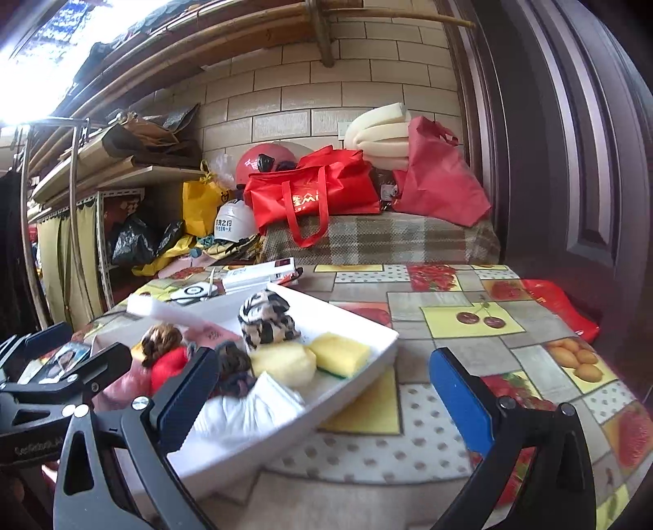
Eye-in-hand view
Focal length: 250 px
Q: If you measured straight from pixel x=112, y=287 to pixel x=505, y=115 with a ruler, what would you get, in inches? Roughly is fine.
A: 63
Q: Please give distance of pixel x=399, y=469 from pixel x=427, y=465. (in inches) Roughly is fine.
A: 1
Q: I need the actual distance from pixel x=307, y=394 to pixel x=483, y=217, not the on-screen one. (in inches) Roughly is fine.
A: 26
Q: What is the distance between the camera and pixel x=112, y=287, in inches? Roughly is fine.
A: 32
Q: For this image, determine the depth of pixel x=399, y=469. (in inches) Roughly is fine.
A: 5
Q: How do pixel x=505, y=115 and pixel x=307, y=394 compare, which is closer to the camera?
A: pixel x=307, y=394
